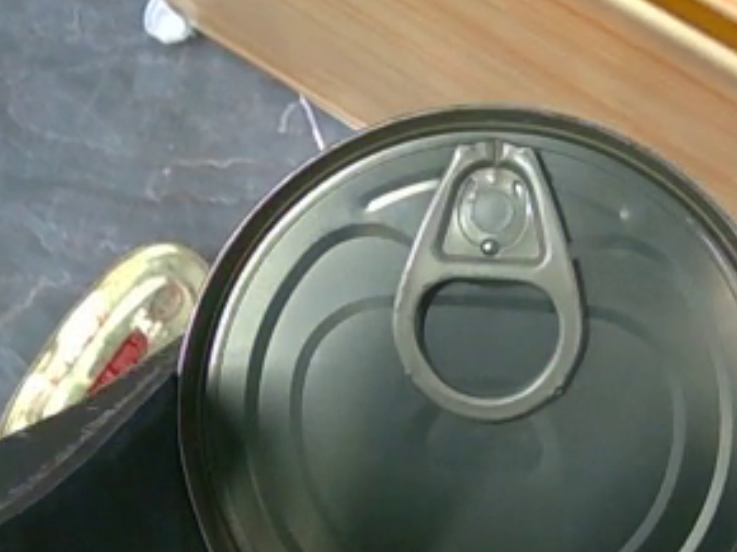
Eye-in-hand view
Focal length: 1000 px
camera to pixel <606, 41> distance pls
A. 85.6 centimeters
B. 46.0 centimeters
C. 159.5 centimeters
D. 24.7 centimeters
D.
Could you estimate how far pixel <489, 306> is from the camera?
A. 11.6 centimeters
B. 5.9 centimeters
A.
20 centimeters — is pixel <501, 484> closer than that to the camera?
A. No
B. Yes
B.
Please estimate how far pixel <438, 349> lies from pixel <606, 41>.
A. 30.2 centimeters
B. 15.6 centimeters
B.
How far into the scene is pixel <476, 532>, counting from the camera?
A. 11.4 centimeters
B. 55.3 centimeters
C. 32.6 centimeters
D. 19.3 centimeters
A.
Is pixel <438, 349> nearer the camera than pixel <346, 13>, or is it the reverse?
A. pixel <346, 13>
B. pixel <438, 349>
B.
